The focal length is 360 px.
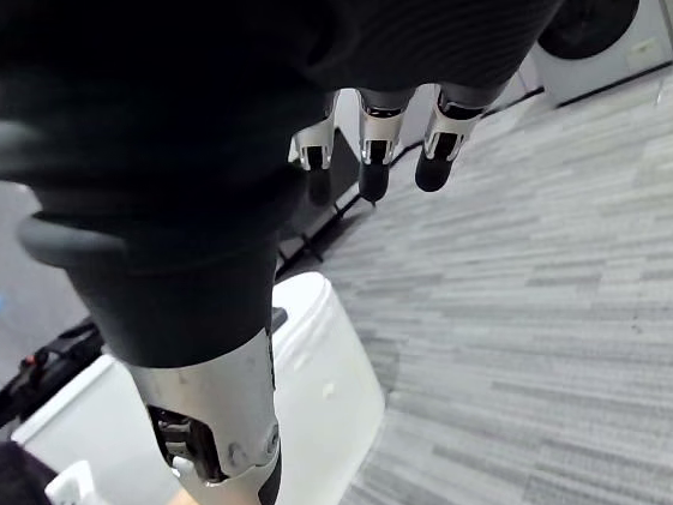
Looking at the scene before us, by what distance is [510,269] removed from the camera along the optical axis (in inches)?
51.04

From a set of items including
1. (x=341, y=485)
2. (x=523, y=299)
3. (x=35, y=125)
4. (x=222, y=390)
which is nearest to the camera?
(x=35, y=125)

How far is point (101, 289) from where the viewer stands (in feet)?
0.192

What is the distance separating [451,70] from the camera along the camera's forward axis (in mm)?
79

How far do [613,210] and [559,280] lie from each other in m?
0.361

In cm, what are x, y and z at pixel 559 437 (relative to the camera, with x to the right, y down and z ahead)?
(44.9, 37.2, 72.2)

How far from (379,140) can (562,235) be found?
1.356m

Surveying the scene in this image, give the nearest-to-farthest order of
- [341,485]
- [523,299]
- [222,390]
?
1. [222,390]
2. [341,485]
3. [523,299]

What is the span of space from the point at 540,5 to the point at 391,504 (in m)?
0.947

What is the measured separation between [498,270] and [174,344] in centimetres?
140.4

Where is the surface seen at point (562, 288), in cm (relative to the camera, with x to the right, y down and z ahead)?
(65.7, 10.7, 107.6)

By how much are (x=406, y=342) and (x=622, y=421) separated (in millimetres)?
657

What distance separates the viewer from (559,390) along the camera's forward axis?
2.644 ft

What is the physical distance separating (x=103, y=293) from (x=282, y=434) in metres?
0.821

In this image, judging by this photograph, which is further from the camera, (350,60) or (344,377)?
(344,377)

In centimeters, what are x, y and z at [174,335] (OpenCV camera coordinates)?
(-3.0, 1.5, 6.5)

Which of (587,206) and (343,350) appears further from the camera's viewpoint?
(587,206)

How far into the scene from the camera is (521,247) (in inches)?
53.85

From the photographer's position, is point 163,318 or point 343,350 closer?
point 163,318

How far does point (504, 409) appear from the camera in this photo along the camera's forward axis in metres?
0.837

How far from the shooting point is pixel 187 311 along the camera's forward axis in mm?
63

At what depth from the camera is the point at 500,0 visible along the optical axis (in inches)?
2.59

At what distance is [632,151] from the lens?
149.3cm
